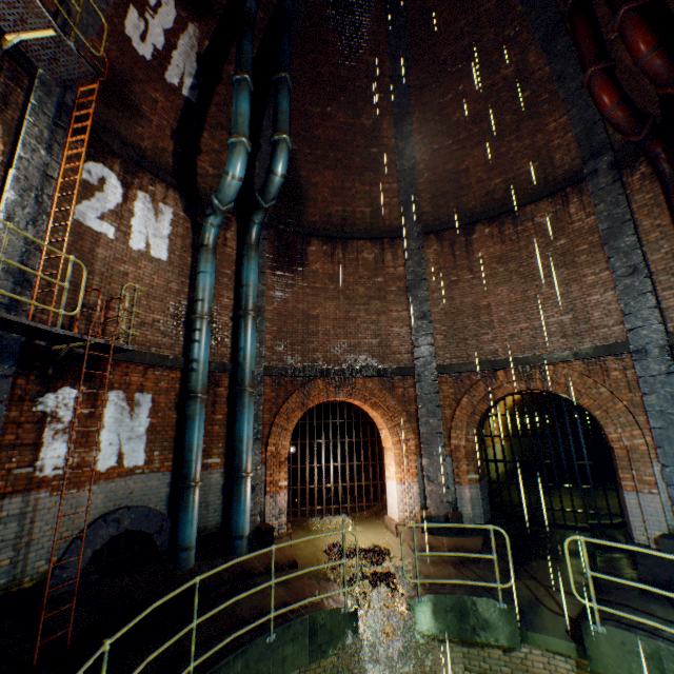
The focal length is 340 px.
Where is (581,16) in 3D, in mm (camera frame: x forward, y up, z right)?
(7469, 7107, 5427)

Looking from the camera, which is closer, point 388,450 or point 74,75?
point 74,75

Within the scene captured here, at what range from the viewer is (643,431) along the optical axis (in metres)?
7.81

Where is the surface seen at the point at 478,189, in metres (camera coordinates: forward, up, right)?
(11.52, 5.06, 4.84)

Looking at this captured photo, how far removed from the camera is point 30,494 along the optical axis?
5.75 metres

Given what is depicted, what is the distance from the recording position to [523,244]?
10414mm

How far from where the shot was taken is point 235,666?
4.84 meters

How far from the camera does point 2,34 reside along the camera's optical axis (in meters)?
5.79

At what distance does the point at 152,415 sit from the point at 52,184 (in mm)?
5062

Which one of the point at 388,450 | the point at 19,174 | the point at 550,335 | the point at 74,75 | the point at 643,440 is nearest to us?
the point at 19,174

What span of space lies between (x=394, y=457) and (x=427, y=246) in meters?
7.18

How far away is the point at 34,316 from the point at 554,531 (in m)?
14.5

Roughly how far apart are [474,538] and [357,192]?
1161 cm

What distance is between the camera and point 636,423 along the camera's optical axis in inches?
309

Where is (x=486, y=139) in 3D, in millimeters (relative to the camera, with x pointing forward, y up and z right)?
(11391, 6674, 5037)

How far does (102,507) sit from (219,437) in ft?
9.13

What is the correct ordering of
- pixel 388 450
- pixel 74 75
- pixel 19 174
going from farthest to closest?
pixel 388 450 > pixel 74 75 > pixel 19 174

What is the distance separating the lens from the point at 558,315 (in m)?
9.46

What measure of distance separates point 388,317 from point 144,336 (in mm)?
7217

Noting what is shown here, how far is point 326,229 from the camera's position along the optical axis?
12133 mm

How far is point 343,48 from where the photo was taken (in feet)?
37.5

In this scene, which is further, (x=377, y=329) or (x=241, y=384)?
(x=377, y=329)

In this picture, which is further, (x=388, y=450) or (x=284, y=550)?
(x=388, y=450)
